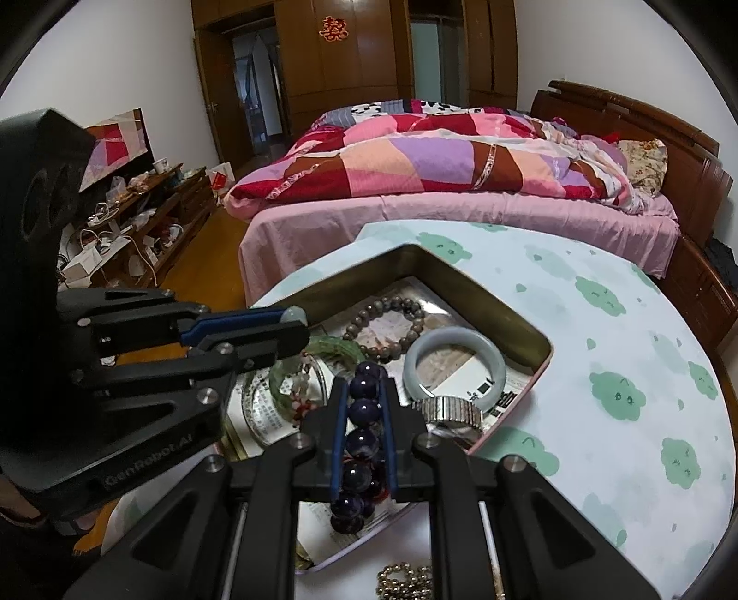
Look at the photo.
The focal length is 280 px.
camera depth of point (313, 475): 0.07m
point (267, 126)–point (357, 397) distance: 4.93m
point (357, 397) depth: 0.12m
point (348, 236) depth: 0.76m
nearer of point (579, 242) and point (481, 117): point (579, 242)
